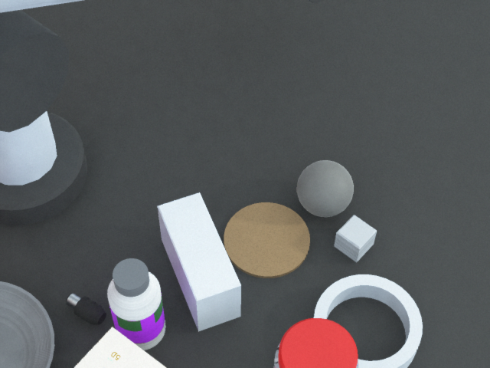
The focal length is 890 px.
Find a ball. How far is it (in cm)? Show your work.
Position in the image: (325, 188)
Endpoints: (297, 188), (353, 188)
Apparent size = 353 − 297 = 56 px
True size ≈ 5.5 cm
Distance = focal length × true size ÷ apparent size = 890 × 5.5 ÷ 56 = 87.4 cm
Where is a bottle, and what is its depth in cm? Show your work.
Position in the image: (136, 303)
Endpoints: (110, 308), (161, 300)
Apparent size = √((161 − 110)² + (308 − 300)²) = 52 px
True size ≈ 4.4 cm
Distance = focal length × true size ÷ apparent size = 890 × 4.4 ÷ 52 = 75.3 cm
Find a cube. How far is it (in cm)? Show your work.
Position in the image: (354, 238)
Endpoints: (343, 253), (365, 223)
Apparent size = √((365 − 343)² + (253 − 223)²) = 37 px
True size ≈ 3.7 cm
Distance = focal length × true size ÷ apparent size = 890 × 3.7 ÷ 37 = 89.0 cm
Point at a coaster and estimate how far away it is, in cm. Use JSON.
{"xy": [266, 240], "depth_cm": 88.3}
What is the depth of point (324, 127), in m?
0.970
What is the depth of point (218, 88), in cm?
100.0
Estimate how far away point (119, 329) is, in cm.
79.3
